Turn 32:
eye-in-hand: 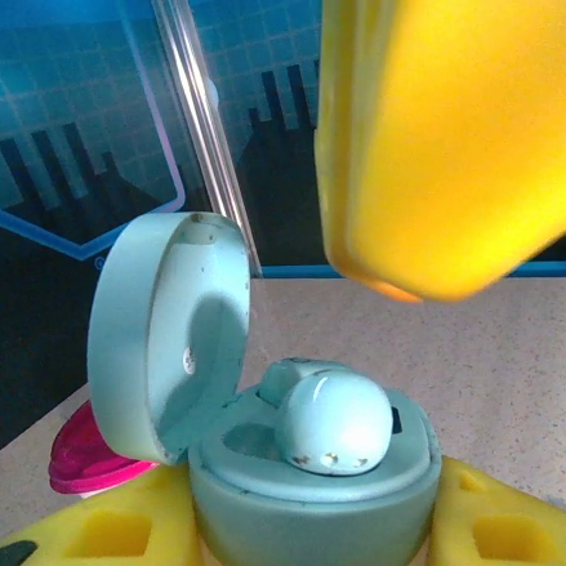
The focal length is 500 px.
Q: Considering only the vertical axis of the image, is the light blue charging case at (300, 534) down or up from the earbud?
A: Down.
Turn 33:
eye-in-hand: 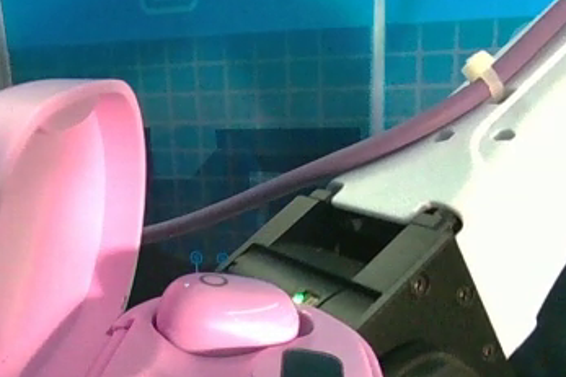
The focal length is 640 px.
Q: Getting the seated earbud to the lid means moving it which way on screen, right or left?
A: Left.
